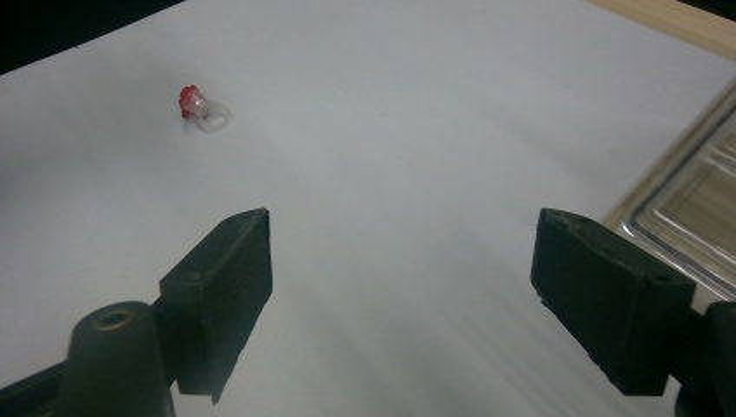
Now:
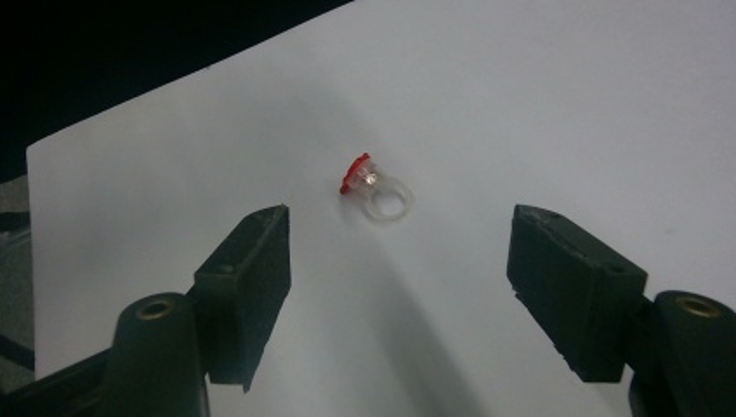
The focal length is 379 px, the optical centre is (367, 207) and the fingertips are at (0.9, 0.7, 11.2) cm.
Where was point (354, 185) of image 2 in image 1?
[188, 107]
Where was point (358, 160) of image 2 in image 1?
[187, 89]
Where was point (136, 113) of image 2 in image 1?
[14, 85]
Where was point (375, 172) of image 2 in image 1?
[203, 98]
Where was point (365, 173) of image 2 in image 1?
[195, 98]
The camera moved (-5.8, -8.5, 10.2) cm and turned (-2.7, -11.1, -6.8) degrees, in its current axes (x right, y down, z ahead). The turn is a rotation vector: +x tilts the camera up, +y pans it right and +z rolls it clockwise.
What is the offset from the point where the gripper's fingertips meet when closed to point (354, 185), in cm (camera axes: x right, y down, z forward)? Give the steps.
Same point in image 1: (188, 107)
Lens distortion: small
With the camera's turn undone = (188, 107) rotated by (2.7, 11.1, 6.8) degrees = (282, 79)
Disparity in y = 79 - 185 = -106 px
Pixels from centre = 79 - 207 = -128 px
Depth = (focal length * move down - pixels from centre * move ahead) / disparity = (379 * (-8.5) - (-128) * 10.2) / (-106) = (-3221.5 - (-1305.6)) / (-106) = -1915.9 / (-106) = 18.1 cm
Right of the camera = (x - centre x) * depth / focal length = (354 - 367) * 18.1 / 379 = -0.6 cm
Down from the camera = (y - centre y) * depth / focal length = (185 - 207) * 18.1 / 379 = -1.1 cm
Offset = (right, down, depth) - fingertips = (-0.6, -1.1, 18.1) - (0.9, 0.7, 11.2) = (-1.5, -1.8, 6.9) cm
Would closing now pinch that exact spot? no
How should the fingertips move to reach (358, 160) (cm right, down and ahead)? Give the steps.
Same point in image 1: (187, 89)
Lens distortion: small
With the camera's turn undone = (187, 89) rotated by (2.7, 11.1, 6.8) degrees = (283, 62)
Disparity in y = 62 - 160 = -98 px
Pixels from centre = 62 - 207 = -145 px
Depth = (focal length * move down - pixels from centre * move ahead) / disparity = (379 * (-8.5) - (-145) * 10.2) / (-98) = (-3221.5 - (-1479)) / (-98) = -1742.5 / (-98) = 17.8 cm
Right of the camera = (x - centre x) * depth / focal length = (358 - 367) * 17.8 / 379 = -0.4 cm
Down from the camera = (y - centre y) * depth / focal length = (160 - 207) * 17.8 / 379 = -2.2 cm
Offset = (right, down, depth) - fingertips = (-0.4, -2.2, 17.8) - (0.9, 0.7, 11.2) = (-1.3, -2.9, 6.6) cm
Would closing now pinch that exact spot? no
